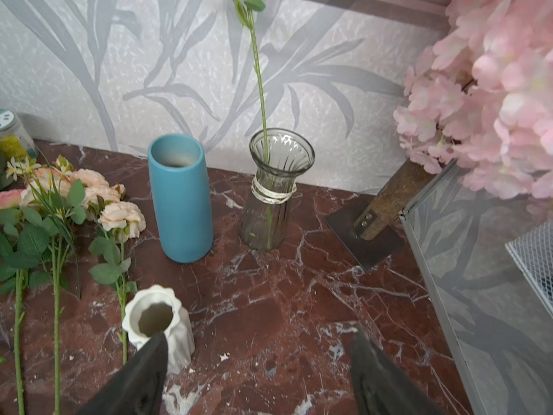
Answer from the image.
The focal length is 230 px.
Distance from camera: which is greater, point (x=101, y=274) or the white ribbed vase seen at (x=158, y=323)? -> point (x=101, y=274)
Need depth of point (x=180, y=74) from the camera. -> 0.465 m
Point (x=468, y=303) closer than point (x=63, y=44)? (yes/no) -> no
How far does the camera sit from point (x=363, y=76)? -> 0.479 m
Is point (x=7, y=128) in excess of 0.9 m from the lens? (yes/no) -> no
How far is point (x=206, y=323) from me, looking through this camera? -> 0.383 m
